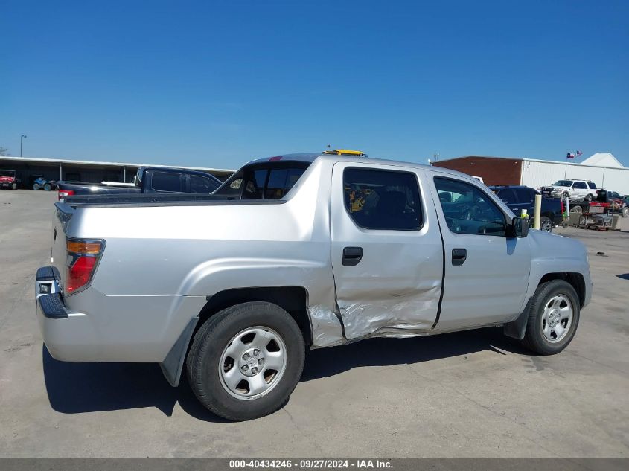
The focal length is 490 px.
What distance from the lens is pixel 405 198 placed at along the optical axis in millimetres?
4199

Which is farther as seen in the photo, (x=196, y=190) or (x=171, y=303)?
(x=196, y=190)

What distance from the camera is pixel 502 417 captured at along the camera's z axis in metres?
3.74

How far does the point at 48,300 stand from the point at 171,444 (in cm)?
123

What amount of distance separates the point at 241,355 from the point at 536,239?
317cm

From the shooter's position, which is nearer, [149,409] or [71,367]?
[149,409]

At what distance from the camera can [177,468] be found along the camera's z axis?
2.93m

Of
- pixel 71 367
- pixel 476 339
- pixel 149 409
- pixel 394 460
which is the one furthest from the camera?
pixel 476 339

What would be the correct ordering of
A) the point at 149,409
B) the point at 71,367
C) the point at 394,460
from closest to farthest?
the point at 394,460 < the point at 149,409 < the point at 71,367

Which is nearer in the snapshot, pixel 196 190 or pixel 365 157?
pixel 365 157

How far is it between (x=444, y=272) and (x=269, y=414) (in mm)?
1832

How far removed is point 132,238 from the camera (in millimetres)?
3012

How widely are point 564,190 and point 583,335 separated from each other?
99.2ft

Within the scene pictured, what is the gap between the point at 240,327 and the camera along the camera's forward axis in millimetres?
3338

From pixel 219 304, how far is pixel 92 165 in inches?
2120

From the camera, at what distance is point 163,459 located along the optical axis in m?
3.01

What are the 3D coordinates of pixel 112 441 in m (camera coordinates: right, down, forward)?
(-1.30, 1.33, 3.19)

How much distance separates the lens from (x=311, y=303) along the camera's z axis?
3.63 meters

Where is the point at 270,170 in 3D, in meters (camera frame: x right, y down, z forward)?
(-0.42, -0.62, 4.67)

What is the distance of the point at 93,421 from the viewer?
3455 millimetres

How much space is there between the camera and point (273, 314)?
11.3 ft

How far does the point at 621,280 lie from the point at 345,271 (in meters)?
8.43

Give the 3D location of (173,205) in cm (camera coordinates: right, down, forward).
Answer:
(-90, -19, 313)
